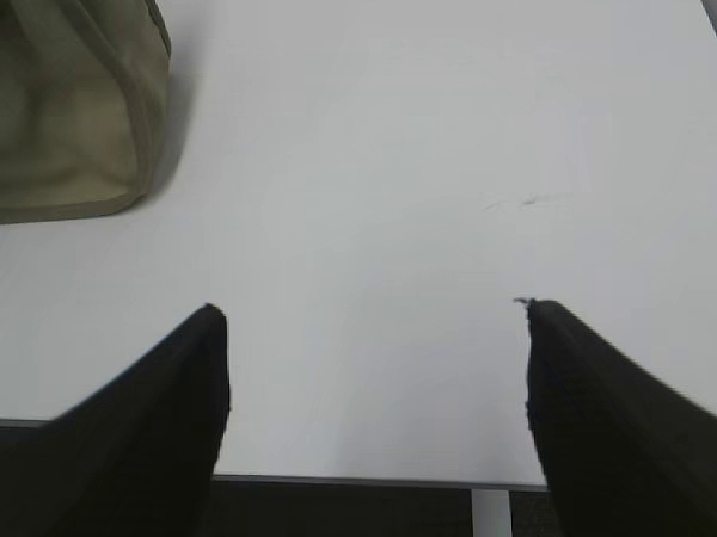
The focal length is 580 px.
How much reach is still needed along the approach axis to get level with the bag @ <72, 107>? Use a full sentence. -> Measured along the approach axis, the fingertips are short of the bag @ <72, 107> by 10.0 inches.
How far is the bag @ <72, 107> laterally from where the fingertips are? Use a full sentence. -> The TCP must translate sideways to align with the bag @ <72, 107>, by 7.0 inches to the left.
